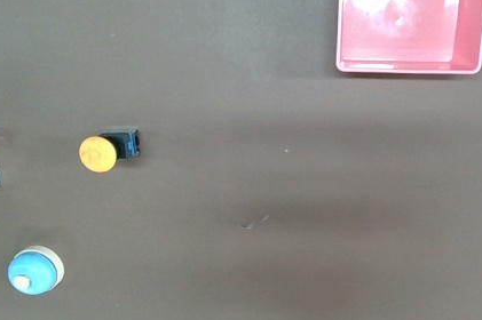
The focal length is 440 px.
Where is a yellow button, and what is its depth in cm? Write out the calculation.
Position in the image: (96, 152)
Edge pixels: (79, 154), (116, 154)
Span in pixels = 116 - 79 = 37 px
True span ≈ 3.9 cm
Depth = focal length × true span / span in pixels = 440 × 3.9 / 37 = 46.4 cm
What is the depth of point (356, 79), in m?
0.511
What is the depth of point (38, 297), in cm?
61.4
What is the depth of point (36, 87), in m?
0.520
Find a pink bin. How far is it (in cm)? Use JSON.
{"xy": [412, 16], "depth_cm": 48.7}
